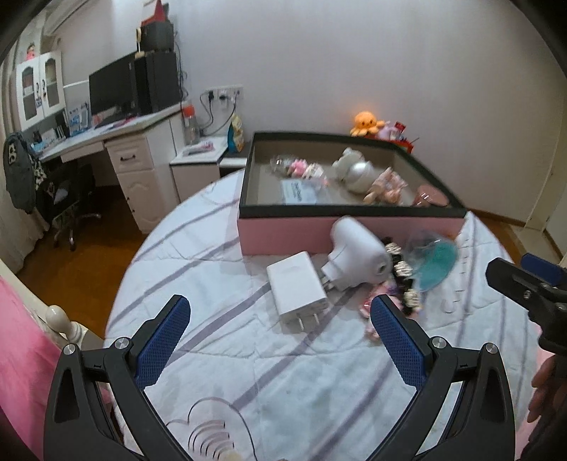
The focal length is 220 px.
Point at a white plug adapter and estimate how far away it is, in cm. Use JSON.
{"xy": [298, 290], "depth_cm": 16.5}
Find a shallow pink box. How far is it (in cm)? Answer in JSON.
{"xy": [272, 226], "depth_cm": 19.9}
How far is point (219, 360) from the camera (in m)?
0.139
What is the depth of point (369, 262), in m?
0.158
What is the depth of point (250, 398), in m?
0.119
